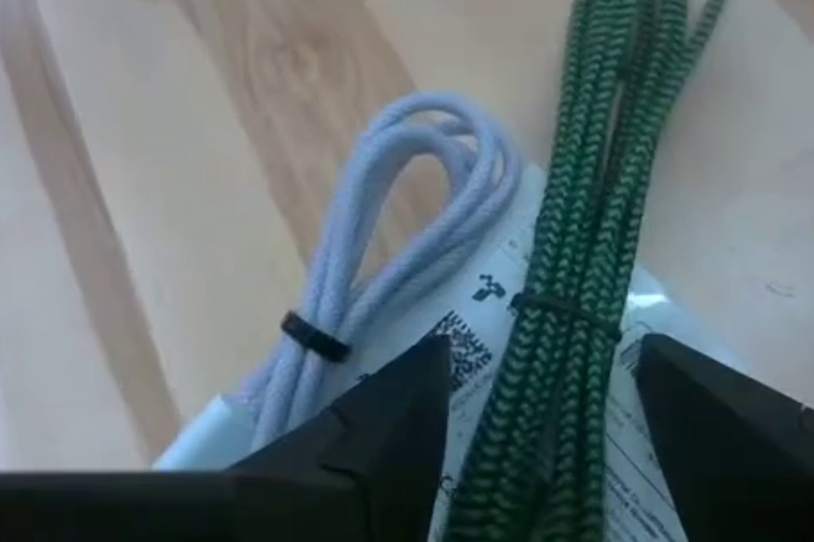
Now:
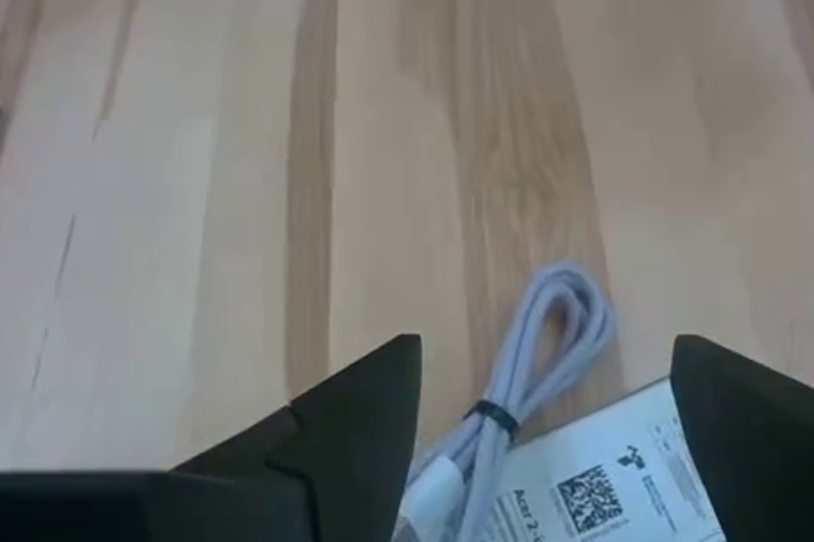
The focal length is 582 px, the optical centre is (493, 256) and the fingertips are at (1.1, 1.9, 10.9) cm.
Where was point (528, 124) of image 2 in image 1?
out of view
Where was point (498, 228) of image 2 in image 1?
[281, 101]
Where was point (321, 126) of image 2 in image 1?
[38, 69]
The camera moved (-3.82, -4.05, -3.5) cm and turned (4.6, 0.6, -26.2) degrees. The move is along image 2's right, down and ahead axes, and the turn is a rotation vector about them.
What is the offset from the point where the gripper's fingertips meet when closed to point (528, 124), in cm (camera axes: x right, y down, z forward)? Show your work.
In image 1: out of view, so can't triangulate
Depth ≈ 20.6 cm
Right of the camera = (x - centre x) × depth / focal length = (528 - 493) × 20.6 / 582 = 1.2 cm
Down from the camera = (y - centre y) × depth / focal length = (124 - 256) × 20.6 / 582 = -4.7 cm
From the fingertips = (right, down, depth) - fingertips = (1.2, -4.7, 20.6) - (1.1, 1.9, 10.9) = (0.1, -6.6, 9.7) cm
Would the fingertips close on that exact spot? no
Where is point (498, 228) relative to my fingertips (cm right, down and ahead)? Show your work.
In image 1: (281, 101)
Lens distortion: small
Without the rotation = (281, 101) rotated by (-4.6, -0.6, 26.2) degrees = (358, 71)
Parallax in y = 71 - 228 = -157 px
Pixels from centre = 71 - 256 = -185 px
Depth = (focal length × move down - pixels from centre × move ahead) / parallax = (582 × (-4.05) - (-185) × (-3.5)) / (-157) = (-2357.1 - 647.5) / (-157) = -3004.6 / (-157) = 19.1 cm
Right of the camera = (x - centre x) × depth / focal length = (498 - 493) × 19.1 / 582 = 0.2 cm
Down from the camera = (y - centre y) × depth / focal length = (228 - 256) × 19.1 / 582 = -0.9 cm
From the fingertips = (right, down, depth) - fingertips = (0.2, -0.9, 19.1) - (1.1, 1.9, 10.9) = (-0.9, -2.8, 8.2) cm
Would the fingertips close on that exact spot? no
